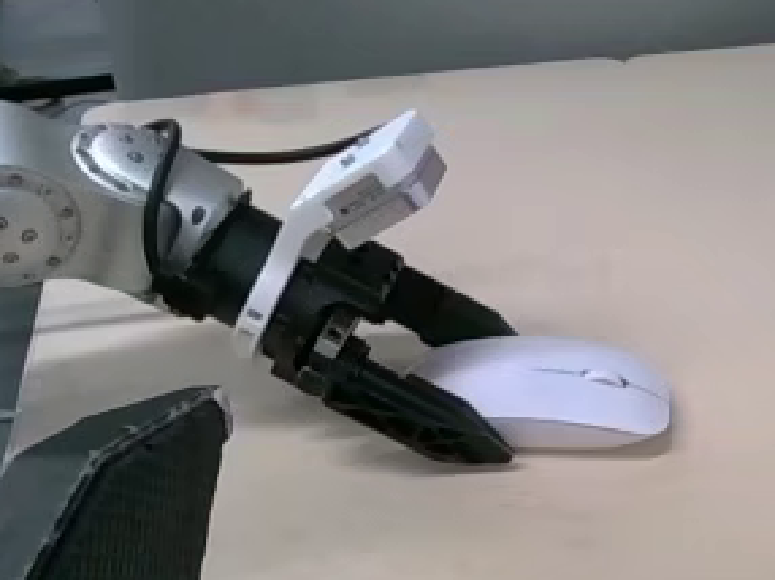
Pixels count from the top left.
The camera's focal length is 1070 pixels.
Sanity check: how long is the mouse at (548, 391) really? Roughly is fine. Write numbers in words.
Four inches

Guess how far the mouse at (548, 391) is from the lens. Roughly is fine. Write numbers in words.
Sixteen inches

